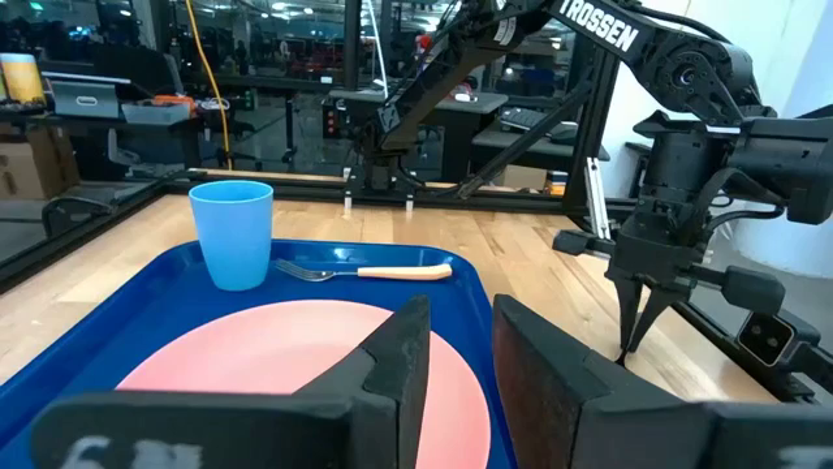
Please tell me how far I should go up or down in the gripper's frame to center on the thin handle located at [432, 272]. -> 0.155 meters down
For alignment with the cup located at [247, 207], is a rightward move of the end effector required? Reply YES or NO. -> NO
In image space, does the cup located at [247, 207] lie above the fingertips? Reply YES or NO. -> YES
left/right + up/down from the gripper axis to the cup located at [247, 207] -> 0.180 meters left, then 0.057 meters down
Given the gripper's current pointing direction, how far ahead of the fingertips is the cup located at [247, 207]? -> 0.299 meters
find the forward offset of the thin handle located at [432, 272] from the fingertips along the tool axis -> 0.362 meters
